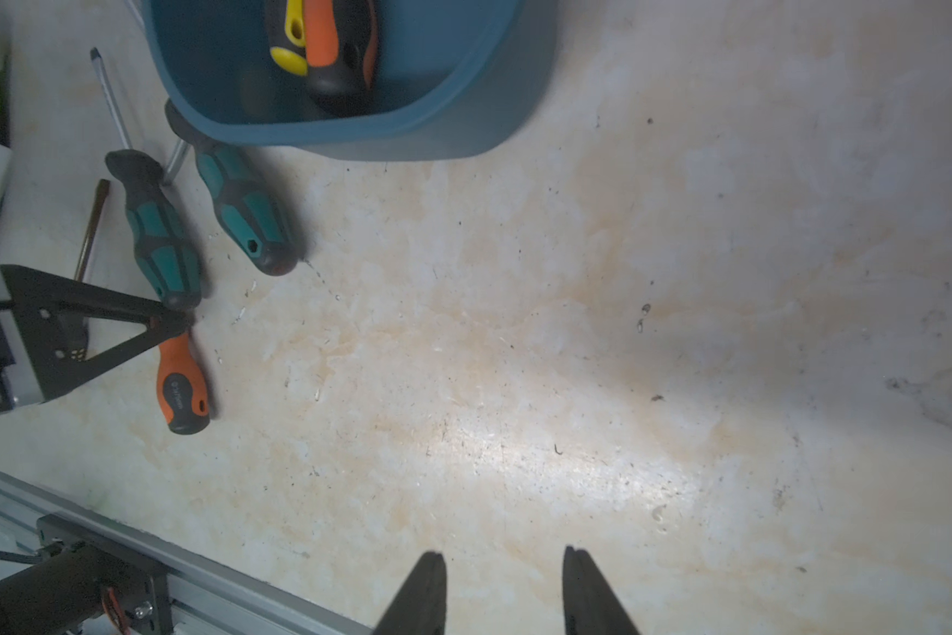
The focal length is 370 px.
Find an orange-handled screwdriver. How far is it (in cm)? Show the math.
Location: (180, 376)
Edge pixels: (165, 341), (195, 432)
Span in pixels = √((195 − 165)² + (432 − 341)²) = 96 px
Actual span ≈ 6.0 cm
Depth = focal length × actual span ÷ span in pixels = 370 × 6.0 ÷ 96 = 23.1 cm
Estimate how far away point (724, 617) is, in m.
0.161
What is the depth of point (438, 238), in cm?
18.5
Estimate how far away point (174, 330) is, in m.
0.241
